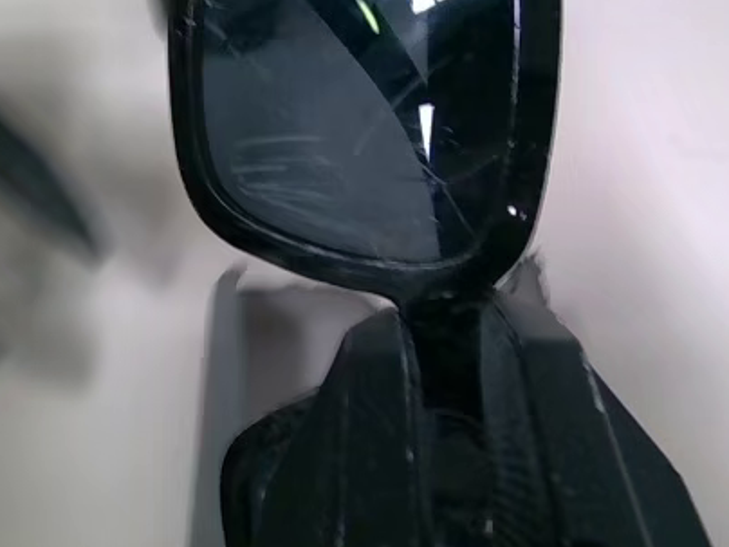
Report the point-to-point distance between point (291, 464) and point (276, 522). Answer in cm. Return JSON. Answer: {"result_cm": 0.7}
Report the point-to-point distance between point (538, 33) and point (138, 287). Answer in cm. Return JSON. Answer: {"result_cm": 20.1}
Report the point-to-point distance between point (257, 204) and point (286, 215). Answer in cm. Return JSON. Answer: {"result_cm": 0.5}
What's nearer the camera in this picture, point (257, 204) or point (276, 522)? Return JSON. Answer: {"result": "point (276, 522)"}
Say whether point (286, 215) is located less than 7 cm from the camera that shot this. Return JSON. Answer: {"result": false}
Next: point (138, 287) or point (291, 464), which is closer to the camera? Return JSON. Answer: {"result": "point (291, 464)"}
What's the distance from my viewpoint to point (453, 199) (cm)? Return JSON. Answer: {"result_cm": 9.5}
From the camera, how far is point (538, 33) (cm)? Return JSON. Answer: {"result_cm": 9.0}
